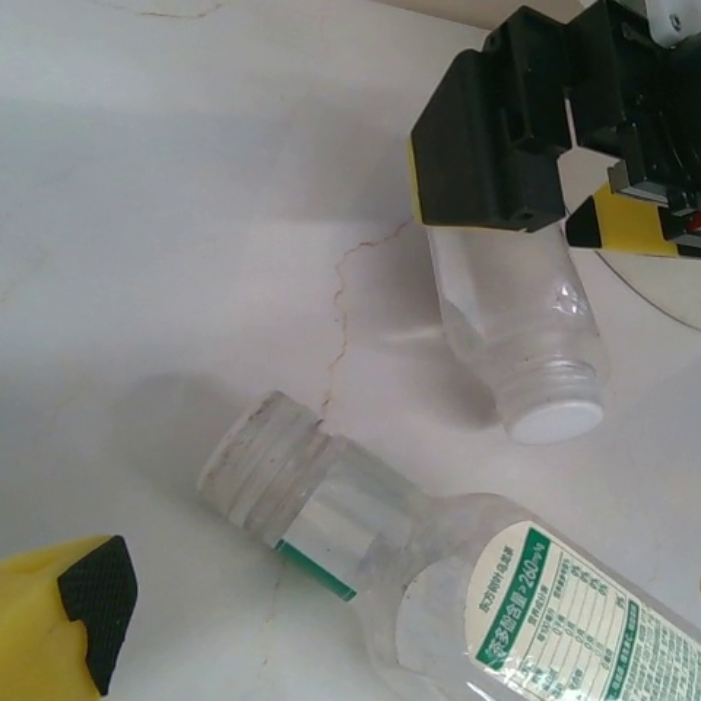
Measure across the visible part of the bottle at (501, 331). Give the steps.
Real size ≈ 5.6 cm
Edges: (453, 348), (588, 303)
Size in pixels = sqrt((588 - 453)^2 + (348 - 303)^2) = 142 px
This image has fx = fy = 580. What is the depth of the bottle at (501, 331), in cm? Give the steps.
Distance = focal length * real size / size in pixels = 580 * 5.6 / 142 = 22.9 cm
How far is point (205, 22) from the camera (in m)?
0.321
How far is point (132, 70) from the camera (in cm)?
27.3
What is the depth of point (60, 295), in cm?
19.9
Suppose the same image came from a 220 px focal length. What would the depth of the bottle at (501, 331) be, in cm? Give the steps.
Distance = focal length * real size / size in pixels = 220 * 5.6 / 142 = 8.7 cm
